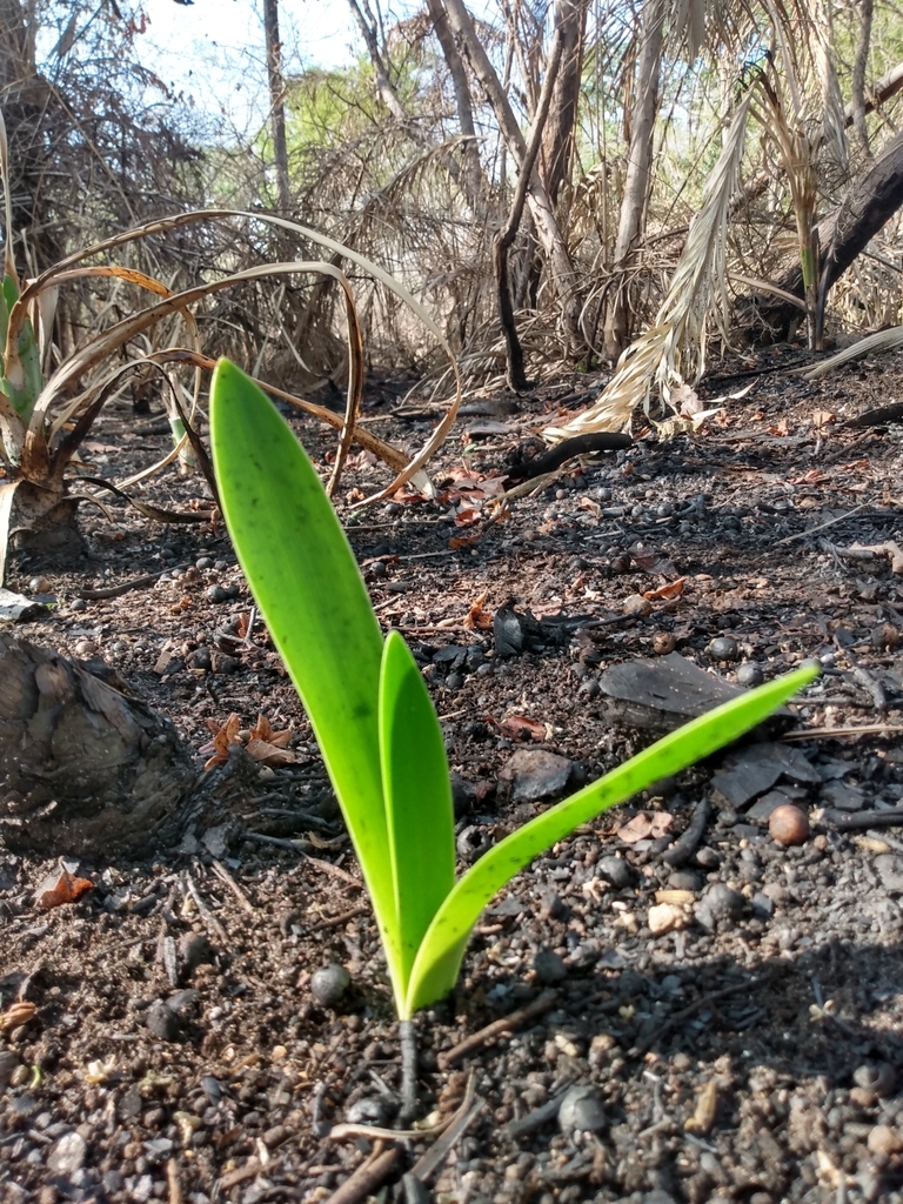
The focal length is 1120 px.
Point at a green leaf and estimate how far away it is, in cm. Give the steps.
Position in the image: (307, 606)
Edges: (226, 360), (399, 962)
Size in pixels = sqrt((399 - 226)**2 + (962 - 360)**2) = 626 px
Real size ~ 13.3 cm
Depth = focal length * real size / size in pixels = 1120 * 13.3 / 626 = 23.8 cm
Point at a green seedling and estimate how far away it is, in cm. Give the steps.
Position in the image: (394, 702)
Edges: (211, 394), (509, 875)
Size in pixels = sqrt((509 - 211)**2 + (875 - 394)**2) = 566 px
Real size ~ 11.9 cm
Depth = focal length * real size / size in pixels = 1120 * 11.9 / 566 = 23.5 cm
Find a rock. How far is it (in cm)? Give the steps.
Position in the image: (535, 775)
Edges: (500, 783), (572, 766)
Size in pixels = sqrt((572 - 500)**2 + (783 - 766)**2) = 74 px
Real size ~ 2.2 cm
Depth = focal length * real size / size in pixels = 1120 * 2.2 / 74 = 33.3 cm
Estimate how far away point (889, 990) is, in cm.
24.9
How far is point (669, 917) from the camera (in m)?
0.274
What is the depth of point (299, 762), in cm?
35.2
